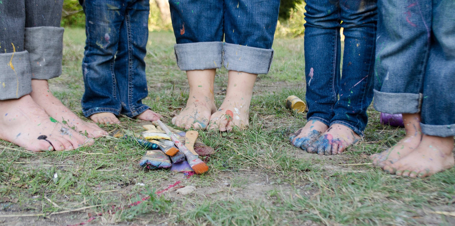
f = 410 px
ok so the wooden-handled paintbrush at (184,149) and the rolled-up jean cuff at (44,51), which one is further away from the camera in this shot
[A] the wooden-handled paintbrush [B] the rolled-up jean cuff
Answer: [B]
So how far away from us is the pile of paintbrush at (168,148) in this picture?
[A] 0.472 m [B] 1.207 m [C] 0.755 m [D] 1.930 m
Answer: [C]
